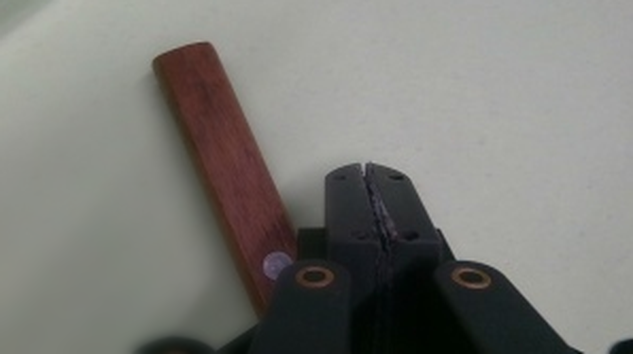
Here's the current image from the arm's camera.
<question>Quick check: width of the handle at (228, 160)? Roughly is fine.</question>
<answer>14 mm</answer>
